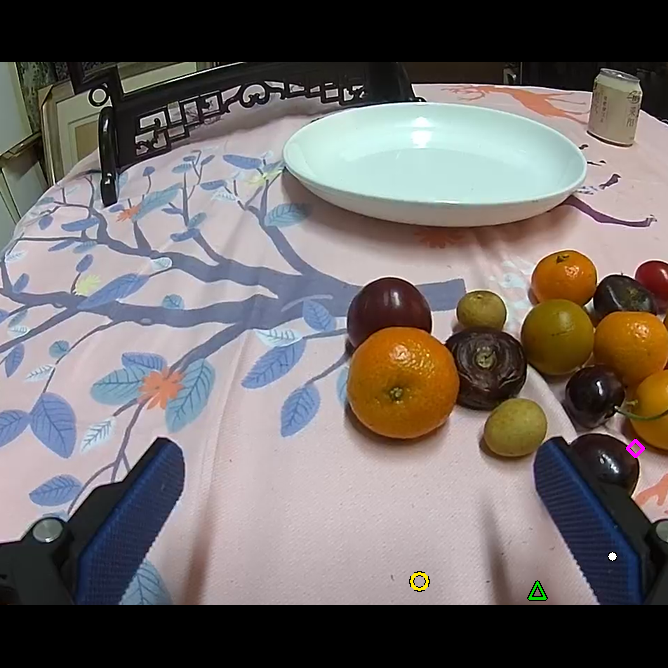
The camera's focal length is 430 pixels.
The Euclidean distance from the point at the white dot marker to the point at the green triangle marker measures 7.9 cm.
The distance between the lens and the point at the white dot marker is 6.3 cm.
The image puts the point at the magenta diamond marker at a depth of 15.6 cm.
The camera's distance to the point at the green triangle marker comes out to 12.2 cm.
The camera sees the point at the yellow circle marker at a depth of 13.4 cm.
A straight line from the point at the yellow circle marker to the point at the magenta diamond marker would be 11.4 cm long.
